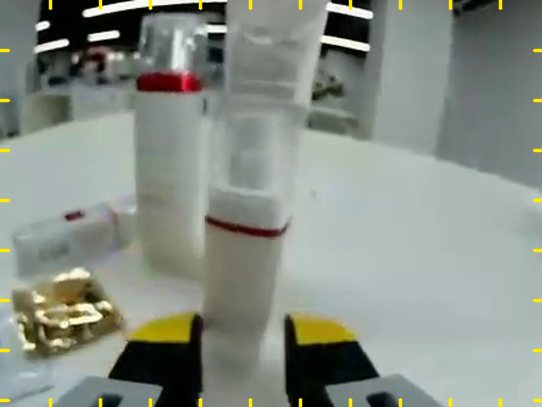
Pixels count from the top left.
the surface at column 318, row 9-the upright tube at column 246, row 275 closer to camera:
the upright tube at column 246, row 275
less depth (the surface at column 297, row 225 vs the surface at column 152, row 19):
the surface at column 152, row 19
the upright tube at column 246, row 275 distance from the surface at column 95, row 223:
14.8 centimeters
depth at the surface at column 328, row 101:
484.7 centimeters
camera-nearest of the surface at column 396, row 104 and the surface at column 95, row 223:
the surface at column 95, row 223
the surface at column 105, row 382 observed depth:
5.4 centimeters
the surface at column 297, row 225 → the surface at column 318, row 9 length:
20.7 centimeters
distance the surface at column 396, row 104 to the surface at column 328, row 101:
271.3 centimeters
